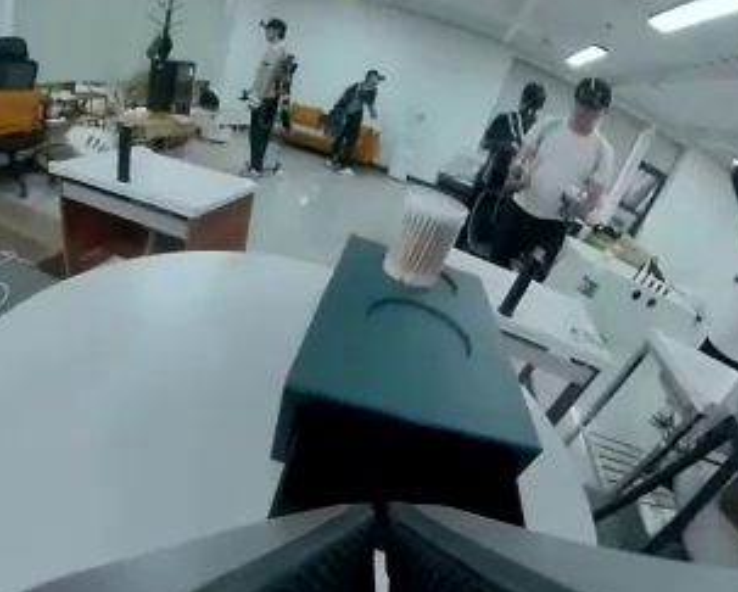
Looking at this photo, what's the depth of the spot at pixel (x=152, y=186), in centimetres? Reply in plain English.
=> Seen from the camera, the spot at pixel (x=152, y=186) lies at a depth of 108.6 centimetres.
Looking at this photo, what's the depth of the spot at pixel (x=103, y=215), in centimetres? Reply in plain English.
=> The z-distance from the camera to the spot at pixel (x=103, y=215) is 124.1 centimetres.
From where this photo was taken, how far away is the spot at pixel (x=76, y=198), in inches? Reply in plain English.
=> Looking through the camera, the spot at pixel (x=76, y=198) is about 43.1 inches away.
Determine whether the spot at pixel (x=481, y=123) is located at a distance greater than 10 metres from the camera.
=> nope
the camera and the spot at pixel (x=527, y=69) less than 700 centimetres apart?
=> yep
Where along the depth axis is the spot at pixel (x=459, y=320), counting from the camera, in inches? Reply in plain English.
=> The z-distance from the camera to the spot at pixel (x=459, y=320) is 12.2 inches.
